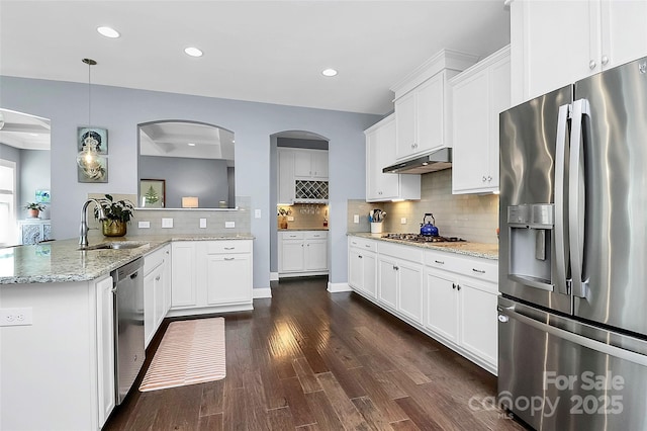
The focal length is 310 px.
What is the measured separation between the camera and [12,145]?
659cm

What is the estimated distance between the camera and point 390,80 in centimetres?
360

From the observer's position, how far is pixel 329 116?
4.64 meters

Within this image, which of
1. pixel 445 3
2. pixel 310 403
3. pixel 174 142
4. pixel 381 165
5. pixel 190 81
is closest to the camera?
pixel 310 403

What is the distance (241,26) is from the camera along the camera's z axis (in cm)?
259

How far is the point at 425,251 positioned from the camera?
289 centimetres

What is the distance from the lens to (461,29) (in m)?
2.60

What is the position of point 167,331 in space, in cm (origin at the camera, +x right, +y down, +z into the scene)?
(-153, 113, 307)

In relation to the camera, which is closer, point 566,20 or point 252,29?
point 566,20

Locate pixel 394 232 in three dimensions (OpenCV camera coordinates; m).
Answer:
(1.04, 0.24, 4.60)

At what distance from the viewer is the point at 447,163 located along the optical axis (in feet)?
10.3

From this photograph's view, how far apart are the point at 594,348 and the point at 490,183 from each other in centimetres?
142

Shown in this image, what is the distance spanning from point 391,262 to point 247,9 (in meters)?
2.69

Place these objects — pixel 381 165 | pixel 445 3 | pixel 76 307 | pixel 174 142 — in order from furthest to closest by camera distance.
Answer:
pixel 174 142 → pixel 381 165 → pixel 445 3 → pixel 76 307

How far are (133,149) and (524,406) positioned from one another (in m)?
4.45

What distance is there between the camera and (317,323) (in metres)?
3.34

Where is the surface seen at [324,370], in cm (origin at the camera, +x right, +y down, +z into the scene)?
(0, 114, 231)

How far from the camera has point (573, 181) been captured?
54.5 inches

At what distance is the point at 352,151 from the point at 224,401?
145 inches

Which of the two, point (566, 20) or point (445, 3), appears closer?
point (566, 20)

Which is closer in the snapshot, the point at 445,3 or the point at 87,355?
the point at 87,355

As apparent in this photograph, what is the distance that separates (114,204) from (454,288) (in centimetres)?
366

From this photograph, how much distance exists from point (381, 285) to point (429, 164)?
1.48 metres
